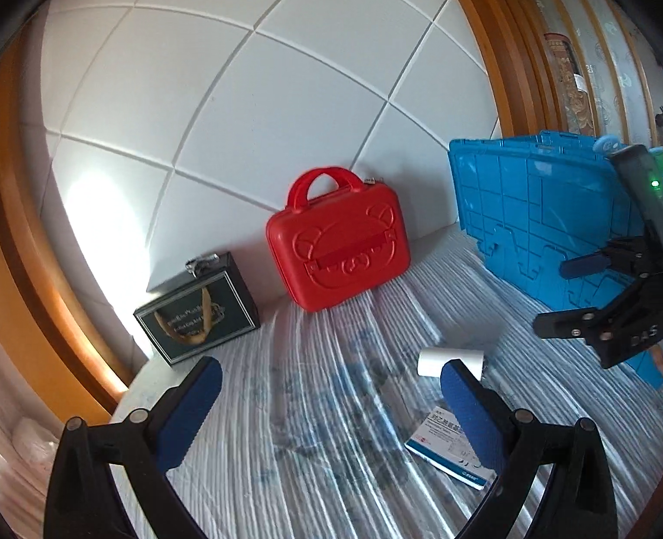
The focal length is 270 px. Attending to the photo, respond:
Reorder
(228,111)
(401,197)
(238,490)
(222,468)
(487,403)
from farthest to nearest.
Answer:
1. (401,197)
2. (228,111)
3. (222,468)
4. (238,490)
5. (487,403)

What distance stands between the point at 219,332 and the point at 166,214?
32.6 centimetres

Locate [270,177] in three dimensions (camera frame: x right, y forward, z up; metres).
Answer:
(-0.152, 0.627, 0.232)

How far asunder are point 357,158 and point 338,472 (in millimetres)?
700

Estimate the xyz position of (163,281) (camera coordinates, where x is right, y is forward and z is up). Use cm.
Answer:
(-45.5, 61.7, -2.7)

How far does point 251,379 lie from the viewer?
47.9cm

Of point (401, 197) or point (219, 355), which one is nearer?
point (219, 355)

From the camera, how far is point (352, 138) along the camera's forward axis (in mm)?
654

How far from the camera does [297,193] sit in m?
0.532

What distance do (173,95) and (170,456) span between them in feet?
2.377

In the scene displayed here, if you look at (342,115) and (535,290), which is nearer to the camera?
(535,290)

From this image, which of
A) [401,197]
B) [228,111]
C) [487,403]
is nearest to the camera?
[487,403]

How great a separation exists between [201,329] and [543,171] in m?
0.743

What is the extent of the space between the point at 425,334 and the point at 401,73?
0.724 m

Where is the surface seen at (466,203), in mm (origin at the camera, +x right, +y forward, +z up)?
(278, 488, 139)

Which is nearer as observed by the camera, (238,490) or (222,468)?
(238,490)

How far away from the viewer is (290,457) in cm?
31.1

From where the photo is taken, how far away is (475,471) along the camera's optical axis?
0.210 metres

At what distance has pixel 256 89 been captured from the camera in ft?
1.746

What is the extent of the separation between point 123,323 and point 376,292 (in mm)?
735

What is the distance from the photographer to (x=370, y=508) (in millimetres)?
218

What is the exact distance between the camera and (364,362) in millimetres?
446

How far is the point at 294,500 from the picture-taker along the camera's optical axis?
24.5cm
